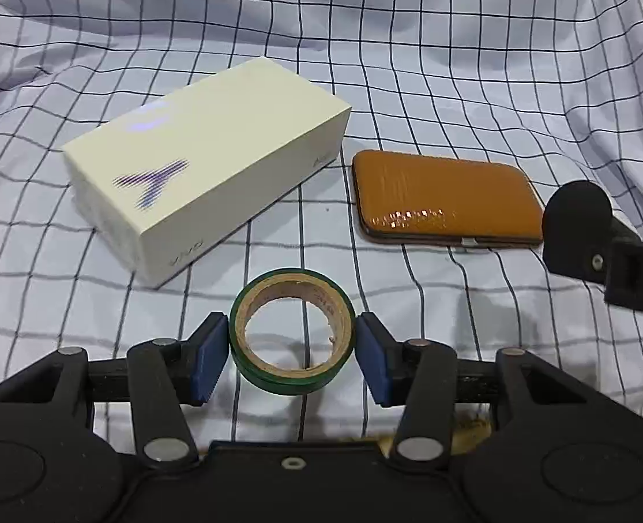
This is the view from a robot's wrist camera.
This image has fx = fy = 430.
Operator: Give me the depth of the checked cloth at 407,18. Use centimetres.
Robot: About 41.7 centimetres from the camera.
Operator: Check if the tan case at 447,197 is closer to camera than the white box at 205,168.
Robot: no
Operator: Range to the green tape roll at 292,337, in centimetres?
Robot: Estimated at 22.6 centimetres.
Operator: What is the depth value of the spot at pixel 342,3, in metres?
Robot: 0.400 metres or so.
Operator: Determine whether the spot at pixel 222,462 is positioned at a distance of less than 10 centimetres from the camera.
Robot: yes
